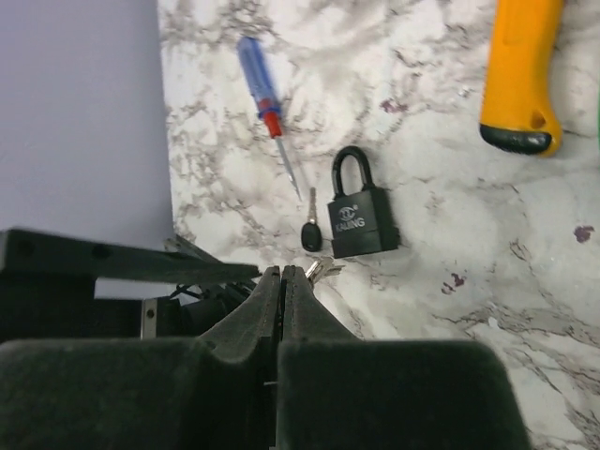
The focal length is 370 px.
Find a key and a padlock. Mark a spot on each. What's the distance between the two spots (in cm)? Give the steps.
Key: pixel (311, 238), depth ≈ 36.0 cm
Padlock: pixel (363, 229), depth ≈ 27.6 cm
Offset in the image plane ≈ 3.8 cm
Depth offset = 36.0 - 27.6 = 8.4 cm
Total distance = sqrt(offset in the image plane^2 + depth offset^2) = sqrt(3.8^2 + 8.4^2) = 9.2 cm
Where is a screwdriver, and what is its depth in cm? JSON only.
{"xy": [250, 56], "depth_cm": 38.4}
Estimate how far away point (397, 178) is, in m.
0.276
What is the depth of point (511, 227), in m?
0.215
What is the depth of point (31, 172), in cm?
60.5
